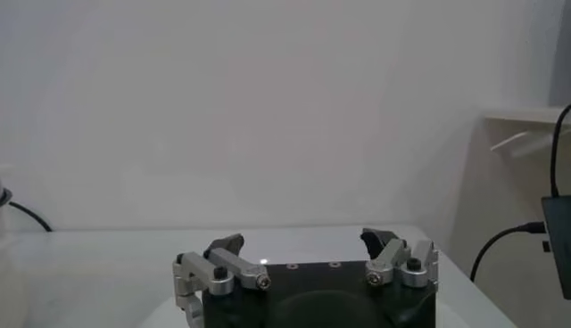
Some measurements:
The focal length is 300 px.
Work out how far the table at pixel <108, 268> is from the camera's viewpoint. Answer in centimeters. Around 44.4 centimeters.
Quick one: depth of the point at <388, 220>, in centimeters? Around 57.7 centimeters.
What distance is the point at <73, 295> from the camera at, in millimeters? Around 382 millimeters.
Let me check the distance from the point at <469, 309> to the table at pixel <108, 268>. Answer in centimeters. Around 49.6 centimeters.
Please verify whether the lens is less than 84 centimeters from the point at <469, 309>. Yes.
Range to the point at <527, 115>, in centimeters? Around 41.7 centimeters.
